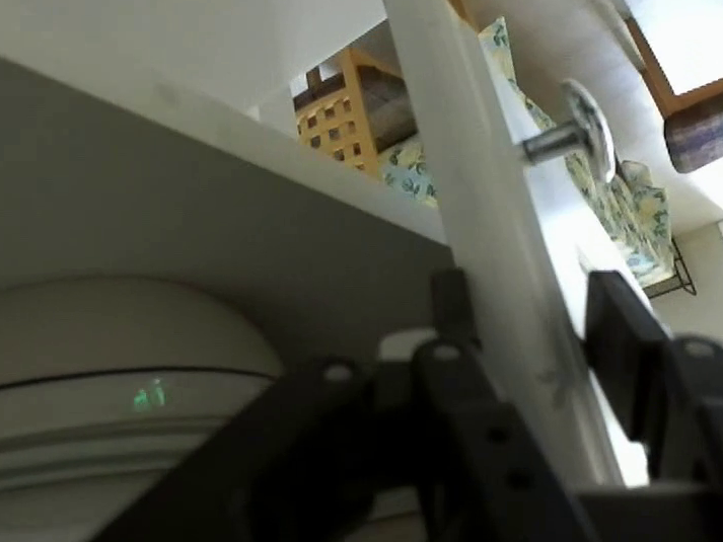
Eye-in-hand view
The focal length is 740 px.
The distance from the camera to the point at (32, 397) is 24.1 centimetres.
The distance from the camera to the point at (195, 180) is 23.1 centimetres.
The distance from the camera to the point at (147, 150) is 21.2 centimetres.
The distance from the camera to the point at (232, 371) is 28.0 centimetres.
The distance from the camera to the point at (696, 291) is 481.4 centimetres.
